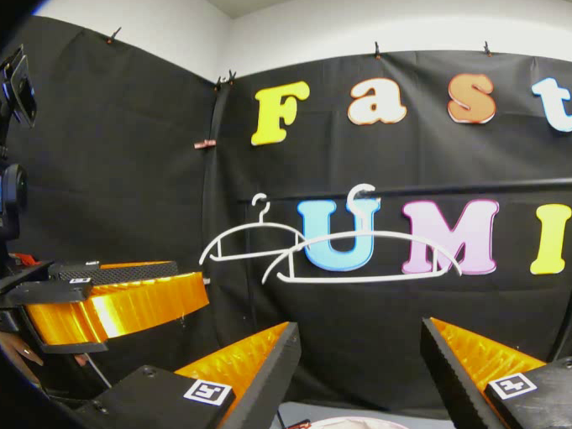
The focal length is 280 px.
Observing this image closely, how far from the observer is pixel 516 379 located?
0.049 metres

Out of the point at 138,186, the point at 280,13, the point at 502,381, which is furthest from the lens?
the point at 280,13

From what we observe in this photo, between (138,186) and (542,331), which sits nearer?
(542,331)

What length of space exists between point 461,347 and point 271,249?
1.073 m

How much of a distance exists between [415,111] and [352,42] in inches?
37.30

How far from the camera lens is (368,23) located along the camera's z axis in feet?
4.263

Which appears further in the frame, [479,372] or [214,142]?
[214,142]

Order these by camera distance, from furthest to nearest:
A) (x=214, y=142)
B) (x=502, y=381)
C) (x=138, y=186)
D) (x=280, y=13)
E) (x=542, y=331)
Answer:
(x=280, y=13) > (x=214, y=142) > (x=138, y=186) > (x=542, y=331) > (x=502, y=381)

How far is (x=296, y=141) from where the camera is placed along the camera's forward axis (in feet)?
3.534

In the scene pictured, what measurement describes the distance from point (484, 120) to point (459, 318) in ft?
2.832

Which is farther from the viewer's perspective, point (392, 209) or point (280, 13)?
point (280, 13)

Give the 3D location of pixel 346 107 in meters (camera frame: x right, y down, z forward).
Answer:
(0.226, -0.491, 0.987)

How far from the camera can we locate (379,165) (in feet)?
3.056

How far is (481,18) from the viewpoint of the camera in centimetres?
90.5

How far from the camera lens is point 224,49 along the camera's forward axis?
6.116ft

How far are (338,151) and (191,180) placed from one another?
67.7 centimetres

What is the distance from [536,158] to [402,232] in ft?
2.030

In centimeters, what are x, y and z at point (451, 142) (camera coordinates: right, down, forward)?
(58.4, -30.0, 79.9)

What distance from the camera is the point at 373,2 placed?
127.9 cm

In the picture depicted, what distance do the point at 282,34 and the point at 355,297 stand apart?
2027 mm

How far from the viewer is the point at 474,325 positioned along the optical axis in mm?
733

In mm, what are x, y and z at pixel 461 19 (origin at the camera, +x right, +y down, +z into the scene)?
(998, -1435, 982)

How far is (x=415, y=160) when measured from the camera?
0.868m
